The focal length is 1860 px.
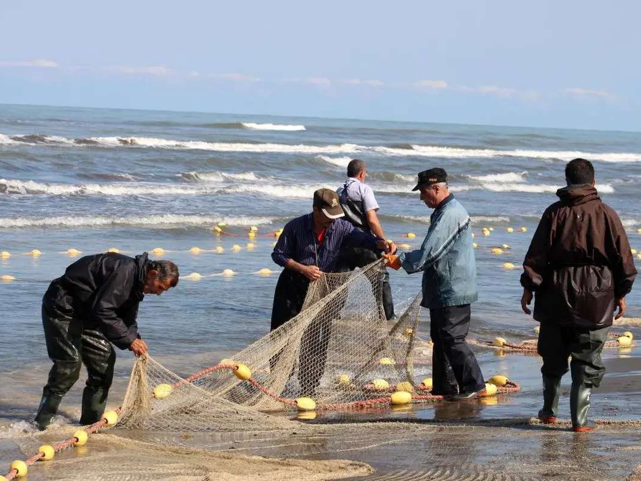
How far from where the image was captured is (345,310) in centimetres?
1408

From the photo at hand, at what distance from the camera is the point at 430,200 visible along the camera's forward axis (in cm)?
1234

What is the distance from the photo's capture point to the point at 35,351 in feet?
51.5

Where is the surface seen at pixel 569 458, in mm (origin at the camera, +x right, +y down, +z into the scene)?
(1252, 1097, 9348)

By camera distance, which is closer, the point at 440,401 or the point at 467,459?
the point at 467,459

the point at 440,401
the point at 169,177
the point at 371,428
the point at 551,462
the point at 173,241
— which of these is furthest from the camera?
the point at 169,177

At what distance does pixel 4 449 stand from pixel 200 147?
65.9m

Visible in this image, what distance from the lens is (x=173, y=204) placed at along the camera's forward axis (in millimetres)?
41542

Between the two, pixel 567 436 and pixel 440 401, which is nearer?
pixel 567 436

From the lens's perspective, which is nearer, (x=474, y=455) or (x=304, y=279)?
(x=474, y=455)

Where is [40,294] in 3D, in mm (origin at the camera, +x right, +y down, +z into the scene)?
(-3138, 599, 20791)

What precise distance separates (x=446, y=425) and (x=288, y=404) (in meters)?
1.74

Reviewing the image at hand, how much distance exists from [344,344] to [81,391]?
199 cm

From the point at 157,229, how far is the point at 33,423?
22764mm

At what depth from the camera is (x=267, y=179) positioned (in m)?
55.3

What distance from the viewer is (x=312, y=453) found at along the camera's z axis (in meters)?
10.0

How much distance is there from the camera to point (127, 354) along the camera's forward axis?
629 inches

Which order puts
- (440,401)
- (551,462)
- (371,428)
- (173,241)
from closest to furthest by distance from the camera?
(551,462), (371,428), (440,401), (173,241)

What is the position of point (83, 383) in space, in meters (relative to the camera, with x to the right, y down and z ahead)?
(-1.79, 1.08, 14.08)

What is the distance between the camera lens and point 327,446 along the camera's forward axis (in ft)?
33.7

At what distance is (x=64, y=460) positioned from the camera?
378 inches

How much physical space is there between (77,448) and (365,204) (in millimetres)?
6781

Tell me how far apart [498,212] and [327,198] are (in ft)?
112
